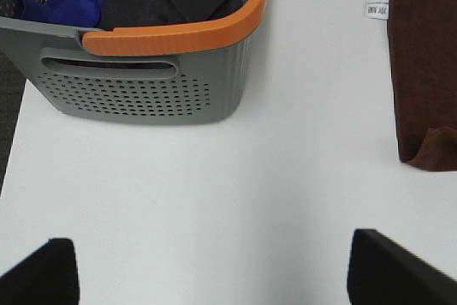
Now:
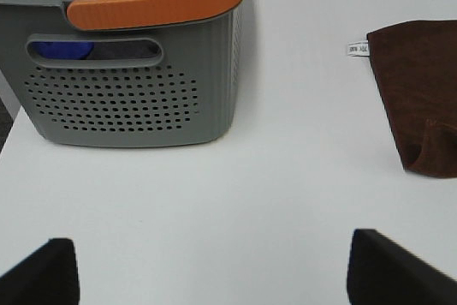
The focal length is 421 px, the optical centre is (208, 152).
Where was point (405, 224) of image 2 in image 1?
[390, 218]
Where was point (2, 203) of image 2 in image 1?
[26, 178]
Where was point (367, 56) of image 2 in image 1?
[385, 19]
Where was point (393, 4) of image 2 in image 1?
out of view
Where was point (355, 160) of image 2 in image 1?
[355, 148]
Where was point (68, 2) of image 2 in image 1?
[83, 33]
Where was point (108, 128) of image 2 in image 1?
[121, 112]
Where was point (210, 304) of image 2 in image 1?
[215, 285]
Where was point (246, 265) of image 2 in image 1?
[247, 251]
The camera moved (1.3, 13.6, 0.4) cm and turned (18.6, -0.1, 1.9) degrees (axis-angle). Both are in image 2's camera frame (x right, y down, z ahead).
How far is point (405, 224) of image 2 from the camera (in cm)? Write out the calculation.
Same point in image 1: (390, 218)
Lens distortion: small
With the camera's turn undone = (390, 218) rotated by (-18.6, 0.1, -1.9) degrees = (416, 364)
Parallax in y = 364 - 224 = 140 px
Pixels from centre = 364 - 152 = 212 px
Depth = (focal length · move down - pixels from centre · move ahead) / parallax = (421 · 13.6 - 212 · 0.4) / 140 = (5725.6 - 84.8) / 140 = 5640.8 / 140 = 40.3 cm
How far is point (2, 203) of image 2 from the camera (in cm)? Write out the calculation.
Same point in image 1: (26, 178)
Lens distortion: small
With the camera's turn undone = (26, 178) rotated by (-18.6, 0.1, -1.9) degrees = (16, 330)
Parallax in y = 330 - 203 = 127 px
Pixels from centre = 330 - 152 = 178 px
Depth = (focal length · move down - pixels from centre · move ahead) / parallax = (421 · 13.6 - 178 · 0.4) / 127 = (5725.6 - 71.2) / 127 = 5654.4 / 127 = 44.5 cm
